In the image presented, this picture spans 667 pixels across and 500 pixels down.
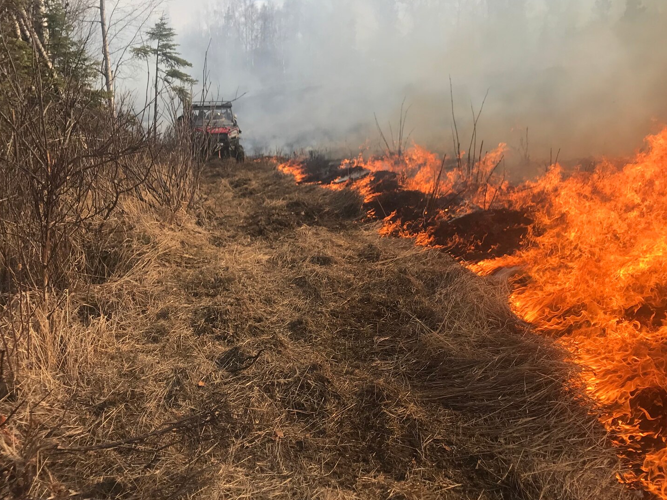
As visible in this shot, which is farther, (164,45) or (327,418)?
(164,45)

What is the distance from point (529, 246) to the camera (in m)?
5.94

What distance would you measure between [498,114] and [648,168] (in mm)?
9733

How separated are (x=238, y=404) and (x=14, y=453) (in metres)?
1.32

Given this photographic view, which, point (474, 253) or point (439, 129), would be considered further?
point (439, 129)

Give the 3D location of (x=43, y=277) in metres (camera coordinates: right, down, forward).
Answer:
(-2.52, 0.24, 4.03)

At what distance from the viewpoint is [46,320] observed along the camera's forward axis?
3.54 m

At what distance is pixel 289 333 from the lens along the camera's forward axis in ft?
14.4

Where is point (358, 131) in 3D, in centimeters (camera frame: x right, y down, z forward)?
(139, -607, 2159)

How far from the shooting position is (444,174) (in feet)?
34.6

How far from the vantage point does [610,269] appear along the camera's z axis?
4.30m

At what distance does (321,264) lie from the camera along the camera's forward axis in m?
6.21

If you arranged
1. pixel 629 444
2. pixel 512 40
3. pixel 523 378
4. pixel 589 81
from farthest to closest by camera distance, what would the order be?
pixel 512 40 → pixel 589 81 → pixel 523 378 → pixel 629 444

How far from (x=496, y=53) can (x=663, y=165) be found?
18.0 meters

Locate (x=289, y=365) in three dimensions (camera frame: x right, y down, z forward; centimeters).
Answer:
(-37, 102, 376)

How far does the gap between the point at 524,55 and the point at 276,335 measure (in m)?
21.0

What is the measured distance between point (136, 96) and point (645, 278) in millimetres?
8062

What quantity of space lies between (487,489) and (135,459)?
2178 millimetres

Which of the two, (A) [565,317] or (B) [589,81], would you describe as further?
(B) [589,81]

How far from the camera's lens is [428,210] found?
822 centimetres

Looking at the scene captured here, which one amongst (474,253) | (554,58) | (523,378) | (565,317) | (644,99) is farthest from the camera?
(554,58)

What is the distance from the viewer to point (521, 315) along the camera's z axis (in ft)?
14.4

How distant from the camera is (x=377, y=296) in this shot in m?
4.99
